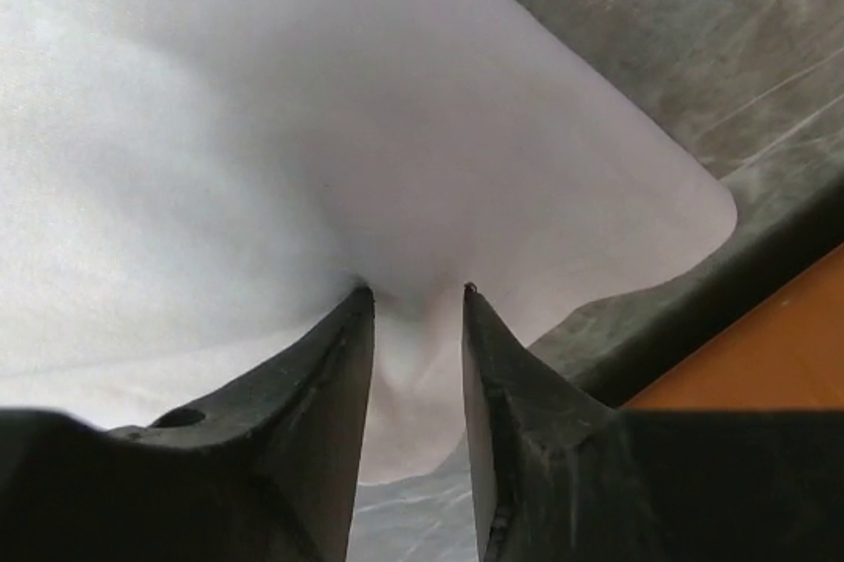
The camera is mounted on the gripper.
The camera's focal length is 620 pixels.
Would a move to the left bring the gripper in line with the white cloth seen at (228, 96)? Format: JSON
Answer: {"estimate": true}
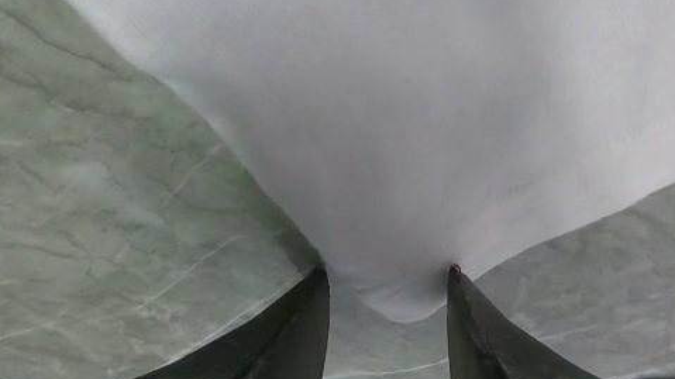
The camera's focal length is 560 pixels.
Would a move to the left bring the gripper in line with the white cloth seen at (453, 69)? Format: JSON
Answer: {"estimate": false}
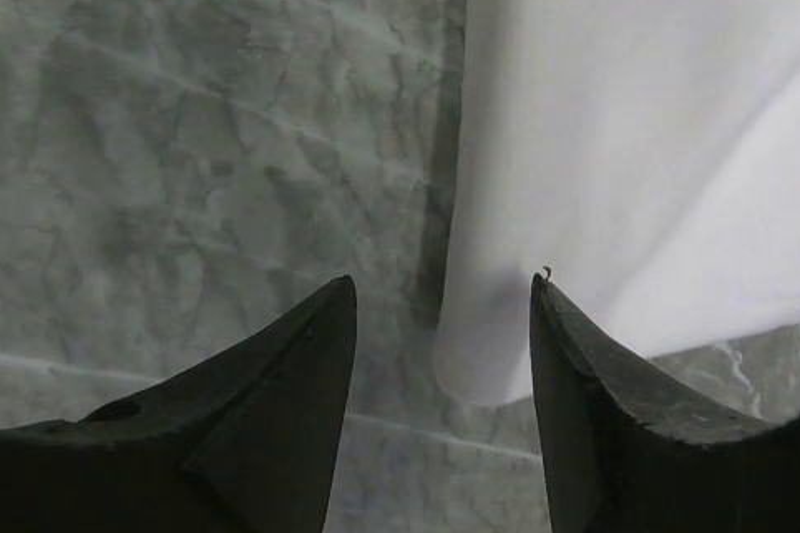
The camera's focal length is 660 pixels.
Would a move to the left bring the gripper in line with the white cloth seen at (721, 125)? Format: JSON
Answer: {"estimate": false}
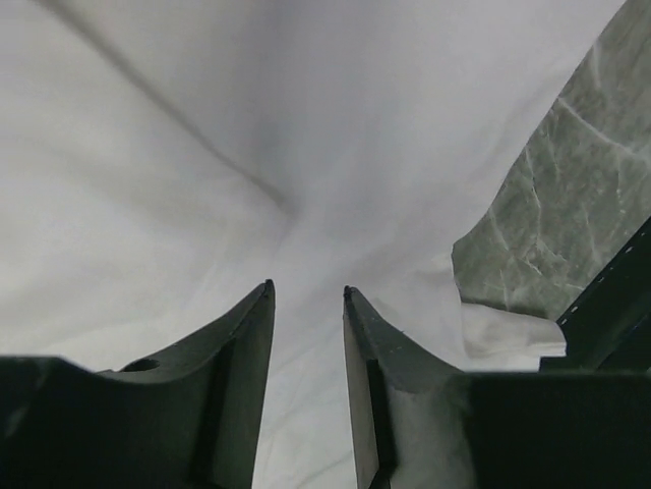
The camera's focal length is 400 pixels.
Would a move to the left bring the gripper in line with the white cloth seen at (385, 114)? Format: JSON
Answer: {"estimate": false}
